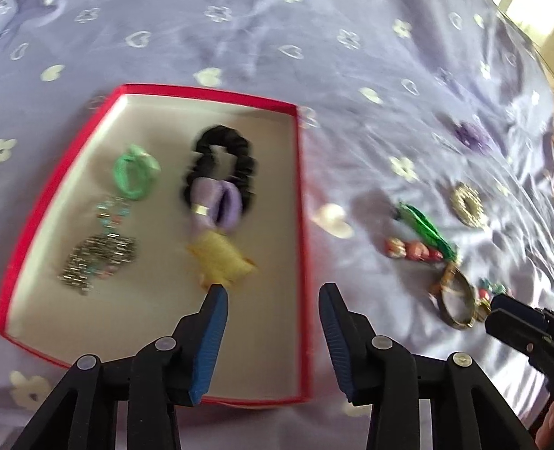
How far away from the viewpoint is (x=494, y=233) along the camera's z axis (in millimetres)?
314

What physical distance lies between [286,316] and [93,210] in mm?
181

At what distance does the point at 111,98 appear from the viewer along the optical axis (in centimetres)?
24.6

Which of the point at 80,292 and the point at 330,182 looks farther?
the point at 330,182

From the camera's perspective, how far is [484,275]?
0.846 ft

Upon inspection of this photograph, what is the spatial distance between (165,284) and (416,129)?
407mm

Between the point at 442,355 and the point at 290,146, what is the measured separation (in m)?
0.25

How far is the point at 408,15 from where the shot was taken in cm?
41.5

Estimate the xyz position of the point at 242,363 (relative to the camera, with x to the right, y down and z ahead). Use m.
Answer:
(-0.022, 0.089, 0.164)

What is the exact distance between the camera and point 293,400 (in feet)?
0.46

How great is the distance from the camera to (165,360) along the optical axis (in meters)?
0.07

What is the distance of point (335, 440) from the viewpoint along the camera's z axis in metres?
0.13

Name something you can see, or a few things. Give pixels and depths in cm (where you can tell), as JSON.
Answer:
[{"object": "green band", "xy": [134, 173]}, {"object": "yellow clip", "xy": [221, 266], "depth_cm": 17.5}, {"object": "lilac clip", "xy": [215, 205], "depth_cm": 20.3}, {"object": "silver chain", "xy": [100, 258]}, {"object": "black scrunchie", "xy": [224, 168], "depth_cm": 25.3}, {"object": "red box", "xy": [298, 229]}]

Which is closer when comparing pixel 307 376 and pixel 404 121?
pixel 307 376

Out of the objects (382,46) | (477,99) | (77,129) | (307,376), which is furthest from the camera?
(477,99)

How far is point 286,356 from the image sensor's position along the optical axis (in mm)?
170

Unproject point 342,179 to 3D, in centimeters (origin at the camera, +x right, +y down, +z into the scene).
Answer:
(6.9, -4.8, 28.5)

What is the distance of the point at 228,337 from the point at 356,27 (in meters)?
0.56
